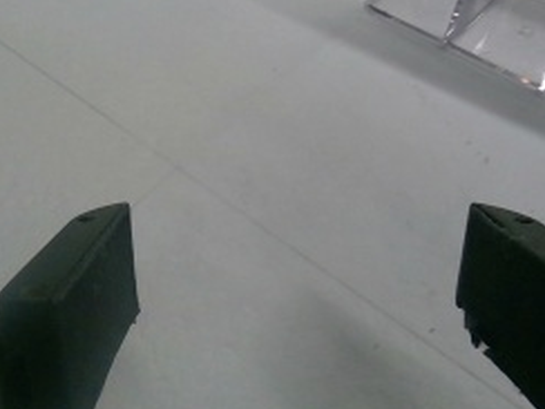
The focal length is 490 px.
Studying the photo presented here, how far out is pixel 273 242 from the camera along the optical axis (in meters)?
0.16

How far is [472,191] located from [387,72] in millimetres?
63

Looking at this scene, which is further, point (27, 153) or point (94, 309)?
point (27, 153)

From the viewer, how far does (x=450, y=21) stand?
0.718 ft

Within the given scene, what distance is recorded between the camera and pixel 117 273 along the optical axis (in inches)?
3.47

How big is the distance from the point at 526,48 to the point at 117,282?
20.0 centimetres

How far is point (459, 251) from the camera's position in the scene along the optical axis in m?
0.15

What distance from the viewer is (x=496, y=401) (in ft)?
0.43

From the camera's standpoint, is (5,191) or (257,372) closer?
(257,372)

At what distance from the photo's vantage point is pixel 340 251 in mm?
155

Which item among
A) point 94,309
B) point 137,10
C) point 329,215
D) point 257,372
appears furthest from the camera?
point 137,10

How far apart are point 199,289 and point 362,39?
0.435ft

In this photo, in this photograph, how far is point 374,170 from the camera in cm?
17.3

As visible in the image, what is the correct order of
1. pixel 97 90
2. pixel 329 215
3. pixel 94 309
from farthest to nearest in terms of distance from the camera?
pixel 97 90, pixel 329 215, pixel 94 309

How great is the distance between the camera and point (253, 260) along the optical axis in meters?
0.15

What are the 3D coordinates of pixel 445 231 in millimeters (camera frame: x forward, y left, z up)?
(159, -56, -9)

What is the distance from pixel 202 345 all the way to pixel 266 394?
23 millimetres

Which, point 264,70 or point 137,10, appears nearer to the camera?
point 264,70

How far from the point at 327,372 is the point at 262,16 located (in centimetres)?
15.9

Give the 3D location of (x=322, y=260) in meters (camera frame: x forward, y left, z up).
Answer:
(0.153, -0.016, -0.018)

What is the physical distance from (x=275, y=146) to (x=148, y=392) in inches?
3.70

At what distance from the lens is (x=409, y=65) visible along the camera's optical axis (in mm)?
204

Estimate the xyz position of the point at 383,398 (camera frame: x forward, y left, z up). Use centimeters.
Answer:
(13.0, -3.0, -5.2)
